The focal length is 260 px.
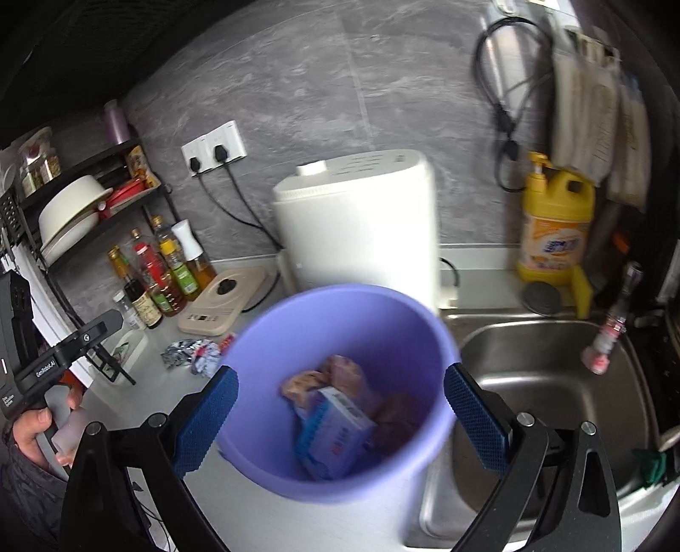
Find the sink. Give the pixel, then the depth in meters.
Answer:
[553,382], 0.372 meters

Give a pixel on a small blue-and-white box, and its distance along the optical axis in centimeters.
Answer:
[336, 433], 22.2 centimeters

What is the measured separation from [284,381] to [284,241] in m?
0.17

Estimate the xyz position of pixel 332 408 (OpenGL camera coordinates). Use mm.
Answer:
(-7, -113, -234)

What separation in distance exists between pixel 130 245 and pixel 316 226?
2.263 ft

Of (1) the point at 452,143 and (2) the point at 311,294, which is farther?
(1) the point at 452,143

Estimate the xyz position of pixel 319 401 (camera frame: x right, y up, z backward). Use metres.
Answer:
(-0.021, -0.112, -0.248)

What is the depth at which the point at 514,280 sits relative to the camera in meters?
0.42

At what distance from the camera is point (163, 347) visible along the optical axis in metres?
0.51

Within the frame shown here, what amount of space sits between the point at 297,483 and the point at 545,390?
510 millimetres

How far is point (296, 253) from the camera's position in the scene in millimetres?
315

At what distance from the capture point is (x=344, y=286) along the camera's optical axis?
0.837 feet

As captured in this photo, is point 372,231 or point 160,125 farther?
point 160,125

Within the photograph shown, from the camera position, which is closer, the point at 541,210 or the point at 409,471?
the point at 409,471

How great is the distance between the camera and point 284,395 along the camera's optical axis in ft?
0.89

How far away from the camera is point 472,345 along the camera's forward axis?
37.0cm

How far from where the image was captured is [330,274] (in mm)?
308

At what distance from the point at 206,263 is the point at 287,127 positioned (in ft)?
1.38

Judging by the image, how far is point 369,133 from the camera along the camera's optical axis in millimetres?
391
